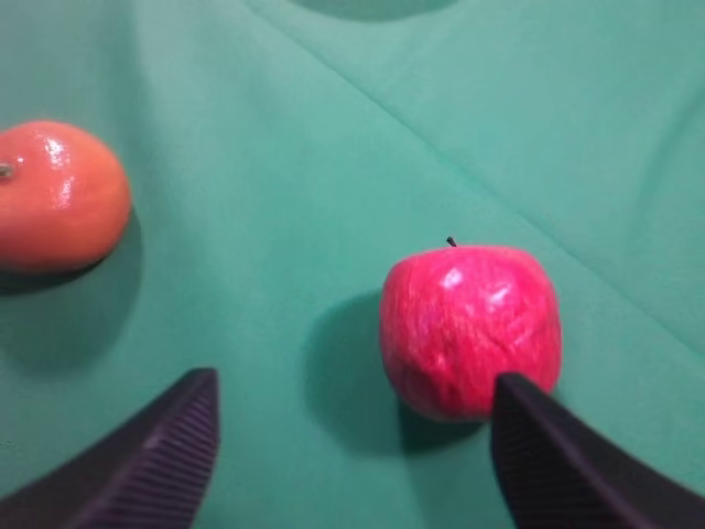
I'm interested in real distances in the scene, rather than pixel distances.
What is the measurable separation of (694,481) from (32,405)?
1.030 ft

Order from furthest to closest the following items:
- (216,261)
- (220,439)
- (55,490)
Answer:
1. (216,261)
2. (220,439)
3. (55,490)

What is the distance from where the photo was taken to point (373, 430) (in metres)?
0.259

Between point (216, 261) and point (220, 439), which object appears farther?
point (216, 261)

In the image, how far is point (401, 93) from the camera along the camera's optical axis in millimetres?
315

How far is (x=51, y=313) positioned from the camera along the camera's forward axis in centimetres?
28.4

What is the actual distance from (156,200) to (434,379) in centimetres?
18.7

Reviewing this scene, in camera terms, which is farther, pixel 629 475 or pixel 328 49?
pixel 328 49

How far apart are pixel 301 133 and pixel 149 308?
4.94 inches

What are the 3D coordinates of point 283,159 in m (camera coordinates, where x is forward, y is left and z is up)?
(0.305, 0.038, 0.054)

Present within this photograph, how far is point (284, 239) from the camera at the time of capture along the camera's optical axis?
290 millimetres

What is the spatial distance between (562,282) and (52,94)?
0.308 meters

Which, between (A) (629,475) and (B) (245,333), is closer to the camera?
(A) (629,475)

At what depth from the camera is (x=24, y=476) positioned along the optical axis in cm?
26.0

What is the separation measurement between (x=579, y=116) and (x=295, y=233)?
0.561 feet

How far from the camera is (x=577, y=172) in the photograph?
295mm

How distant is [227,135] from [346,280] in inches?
4.34

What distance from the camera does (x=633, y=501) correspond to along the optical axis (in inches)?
2.82

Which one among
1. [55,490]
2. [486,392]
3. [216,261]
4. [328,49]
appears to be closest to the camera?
[55,490]

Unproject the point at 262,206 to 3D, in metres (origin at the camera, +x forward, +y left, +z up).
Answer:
(0.297, 0.048, 0.027)

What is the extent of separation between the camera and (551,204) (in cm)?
29.0

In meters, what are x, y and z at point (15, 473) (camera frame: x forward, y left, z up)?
(0.261, 0.160, -0.104)

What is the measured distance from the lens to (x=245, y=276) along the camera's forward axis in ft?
0.935
